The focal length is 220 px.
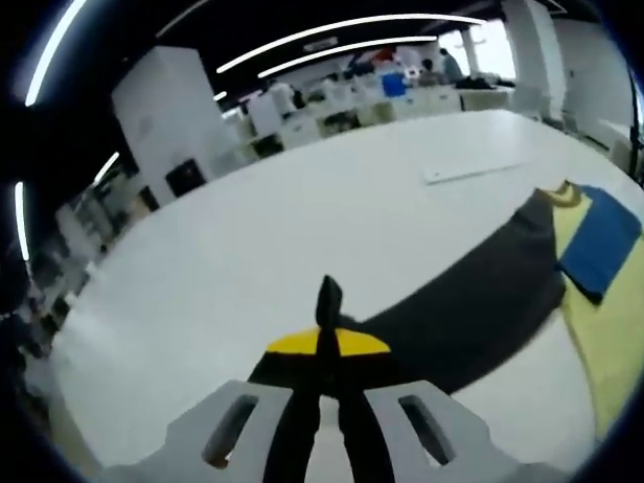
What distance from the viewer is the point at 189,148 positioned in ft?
6.918

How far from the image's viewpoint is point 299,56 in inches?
162.27

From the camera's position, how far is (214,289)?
328 mm

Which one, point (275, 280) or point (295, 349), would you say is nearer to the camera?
point (295, 349)

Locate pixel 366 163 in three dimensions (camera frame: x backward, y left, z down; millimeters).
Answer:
(-539, -114, -200)

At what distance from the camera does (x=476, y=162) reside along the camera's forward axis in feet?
1.239

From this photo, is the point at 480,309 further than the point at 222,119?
No

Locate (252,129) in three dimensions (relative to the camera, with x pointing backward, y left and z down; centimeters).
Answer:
(-216.1, 77.8, -124.4)

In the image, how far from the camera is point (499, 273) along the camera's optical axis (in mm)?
176

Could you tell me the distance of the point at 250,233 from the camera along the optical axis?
440 millimetres

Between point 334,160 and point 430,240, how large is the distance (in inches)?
18.18

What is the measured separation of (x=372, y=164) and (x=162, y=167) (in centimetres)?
278.7

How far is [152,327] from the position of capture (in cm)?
29.5

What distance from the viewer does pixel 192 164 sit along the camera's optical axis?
2077 mm

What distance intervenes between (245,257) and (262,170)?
1.879 feet

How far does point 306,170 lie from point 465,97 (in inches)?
96.21

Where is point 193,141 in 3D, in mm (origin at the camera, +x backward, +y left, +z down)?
(-2095, 1504, -1157)

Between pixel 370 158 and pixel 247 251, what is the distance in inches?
15.83

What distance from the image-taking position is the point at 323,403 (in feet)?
0.503

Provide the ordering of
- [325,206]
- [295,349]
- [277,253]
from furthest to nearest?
[325,206]
[277,253]
[295,349]

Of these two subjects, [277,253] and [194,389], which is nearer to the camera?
[194,389]

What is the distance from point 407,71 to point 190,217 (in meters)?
5.134

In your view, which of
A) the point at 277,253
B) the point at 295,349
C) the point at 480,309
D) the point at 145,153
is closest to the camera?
the point at 295,349
